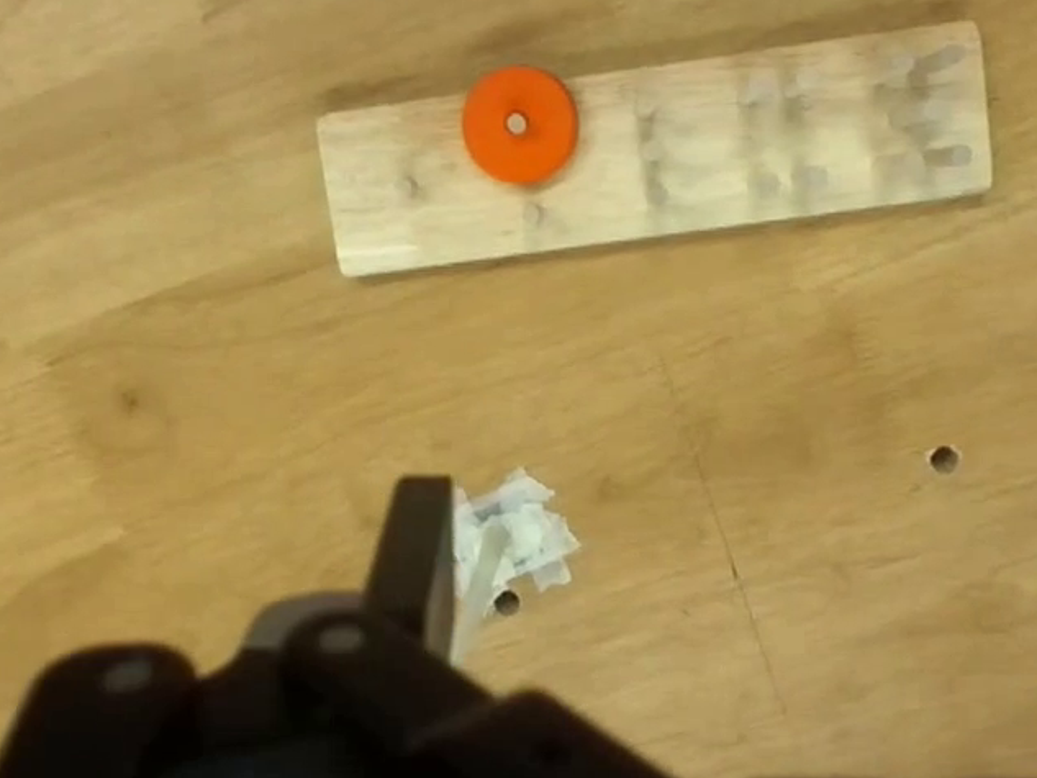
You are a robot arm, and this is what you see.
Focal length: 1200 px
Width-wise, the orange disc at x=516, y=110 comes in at 3.7 cm.
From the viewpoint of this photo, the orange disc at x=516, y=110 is 38.8 cm away.
